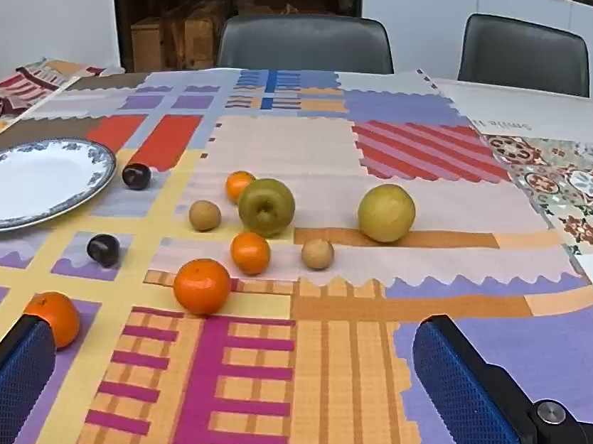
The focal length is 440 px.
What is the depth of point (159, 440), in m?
0.22
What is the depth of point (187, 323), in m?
0.30
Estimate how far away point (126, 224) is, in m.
0.41
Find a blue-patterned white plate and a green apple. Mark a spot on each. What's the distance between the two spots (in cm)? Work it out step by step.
Blue-patterned white plate: pixel (23, 184), depth ≈ 47.6 cm
Green apple: pixel (264, 203), depth ≈ 36.6 cm
Difference in the image plane ≈ 27.4 cm
Depth difference = 47.6 - 36.6 = 11.0 cm
Total distance = √(difference in the image plane² + depth difference²) = √(27.4² + 11.0²) = 29.5 cm
